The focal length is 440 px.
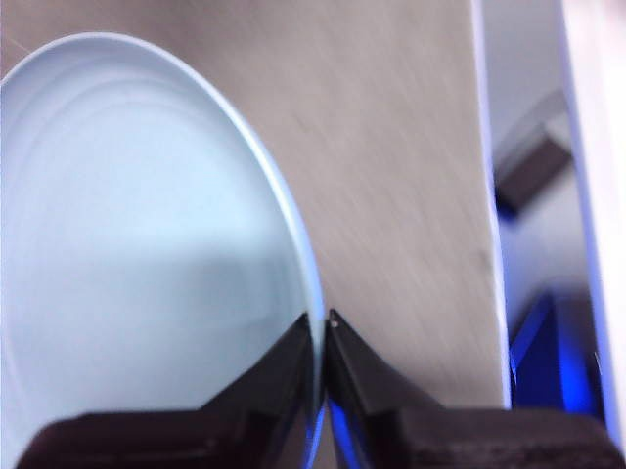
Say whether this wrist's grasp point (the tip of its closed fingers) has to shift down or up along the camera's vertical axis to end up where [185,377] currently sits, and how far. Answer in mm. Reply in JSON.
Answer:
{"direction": "down", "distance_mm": 28}

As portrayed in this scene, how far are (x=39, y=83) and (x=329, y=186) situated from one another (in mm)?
171

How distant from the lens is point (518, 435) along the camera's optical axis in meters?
0.053

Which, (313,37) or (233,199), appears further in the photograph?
(313,37)

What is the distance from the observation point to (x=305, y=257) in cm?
12.8

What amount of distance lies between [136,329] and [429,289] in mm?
161

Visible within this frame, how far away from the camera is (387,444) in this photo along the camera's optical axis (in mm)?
60

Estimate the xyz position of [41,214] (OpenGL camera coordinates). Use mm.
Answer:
(-126, 9, -202)

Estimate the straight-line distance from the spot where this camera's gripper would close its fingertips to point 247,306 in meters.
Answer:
0.036

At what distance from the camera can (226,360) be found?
0.163 meters

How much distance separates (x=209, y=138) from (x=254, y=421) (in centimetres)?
11.5

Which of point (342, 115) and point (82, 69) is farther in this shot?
point (342, 115)

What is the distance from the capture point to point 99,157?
0.182m

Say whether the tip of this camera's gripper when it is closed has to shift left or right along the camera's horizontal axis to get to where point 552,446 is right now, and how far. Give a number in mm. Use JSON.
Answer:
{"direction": "right", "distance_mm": 27}

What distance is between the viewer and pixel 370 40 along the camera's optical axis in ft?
1.062

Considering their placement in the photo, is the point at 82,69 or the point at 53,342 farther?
the point at 53,342

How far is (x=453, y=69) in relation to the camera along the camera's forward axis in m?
0.294

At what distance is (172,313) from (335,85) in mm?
214

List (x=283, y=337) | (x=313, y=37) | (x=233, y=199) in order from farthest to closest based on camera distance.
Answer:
(x=313, y=37) → (x=233, y=199) → (x=283, y=337)

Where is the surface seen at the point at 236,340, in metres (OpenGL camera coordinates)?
(-0.030, -0.038, -0.160)

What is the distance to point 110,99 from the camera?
0.171 meters

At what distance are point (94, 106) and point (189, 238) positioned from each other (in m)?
0.065

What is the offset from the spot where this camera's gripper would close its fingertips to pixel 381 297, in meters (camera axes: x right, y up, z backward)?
(0.037, -0.011, -0.137)

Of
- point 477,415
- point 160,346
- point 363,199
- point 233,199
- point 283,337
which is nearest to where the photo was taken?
point 477,415

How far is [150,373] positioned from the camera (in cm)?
18.0

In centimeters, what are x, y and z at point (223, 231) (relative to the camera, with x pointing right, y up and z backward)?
(-3.5, 0.1, -16.0)

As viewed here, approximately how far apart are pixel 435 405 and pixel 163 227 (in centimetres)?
12.9
